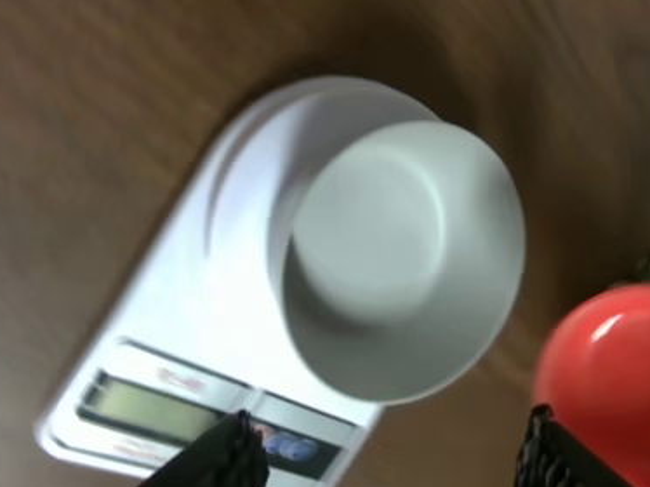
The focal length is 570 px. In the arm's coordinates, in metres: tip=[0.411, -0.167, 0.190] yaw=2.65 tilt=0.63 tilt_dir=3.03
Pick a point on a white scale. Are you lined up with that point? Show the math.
White scale: at (192, 359)
Going straight down, the gripper lands at: (159, 251)
Gap right in the image: about 0.010 m
Gap up in the image: about -0.051 m
Image right, in the arm's axes = (cos(yaw), sin(yaw)) = (cos(2.65), sin(2.65)) = (-0.882, 0.472)
Image up, in the arm's axes = (-sin(yaw), cos(yaw)) = (-0.472, -0.882)
Move = gap right * image right + gap up * image up = 0.010 * (-0.882, 0.472) + (-0.051) * (-0.472, -0.882) = (0.015, 0.050) m
New position = tip + move = (0.411, -0.167) + (0.015, 0.050) = (0.426, -0.117) m
Length of the move = sqrt(0.015^2 + 0.050^2) = 0.052 m
Lined up (within 0.02 m)? 0.052 >= 0.02, so no
